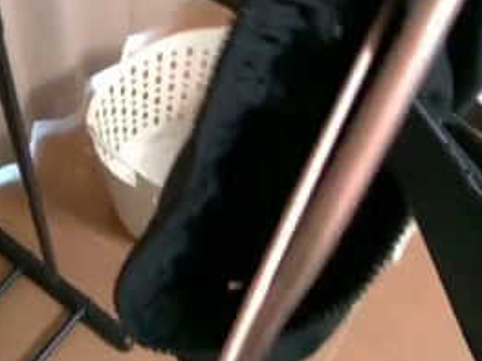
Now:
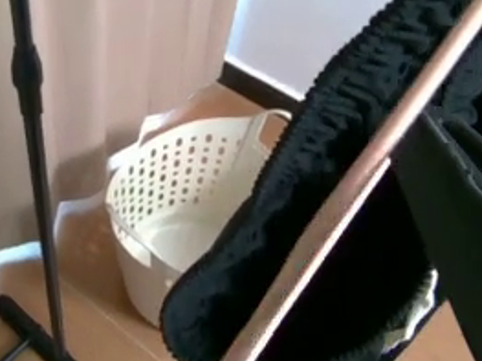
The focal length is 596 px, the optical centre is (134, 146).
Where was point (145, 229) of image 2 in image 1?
[131, 150]
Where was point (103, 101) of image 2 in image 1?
[76, 21]
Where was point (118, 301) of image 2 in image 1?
[108, 222]
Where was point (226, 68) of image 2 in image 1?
out of view
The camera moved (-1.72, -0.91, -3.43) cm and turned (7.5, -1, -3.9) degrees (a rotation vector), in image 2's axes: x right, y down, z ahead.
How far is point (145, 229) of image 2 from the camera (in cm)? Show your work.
Same point in image 1: (131, 150)
Lens distortion: small
Corrected for the turn = (131, 150) rotated by (-7.5, 1, 3.9) degrees = (138, 229)
Disparity in x = 138 − 145 = -7 px, too small to triangulate
Depth ≈ 138.4 cm
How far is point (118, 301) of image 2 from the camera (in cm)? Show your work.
Same point in image 1: (108, 222)
Lens distortion: small
Corrected for the turn = (108, 222) rotated by (-7.5, 1, 3.9) degrees = (110, 301)
Disparity in x = 110 − 118 = -8 px, too small to triangulate
Depth ≈ 135.7 cm
